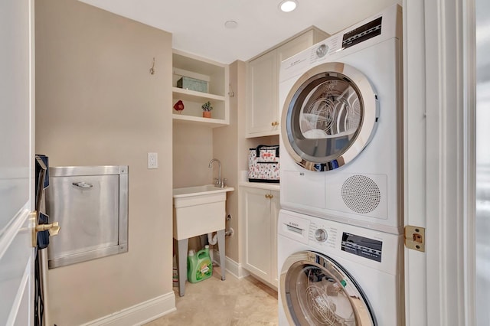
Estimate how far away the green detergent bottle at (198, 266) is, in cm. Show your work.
Edges: (207, 245), (190, 282)
Actual size ≈ 41.2 cm
Size in pixels = sqrt((207 - 190)^2 + (282 - 245)^2) = 41 px
Focal length ≈ 230 px
Distance from the camera = focal length * actual size / size in pixels = 230 * 41.2 / 41 = 231.1 cm
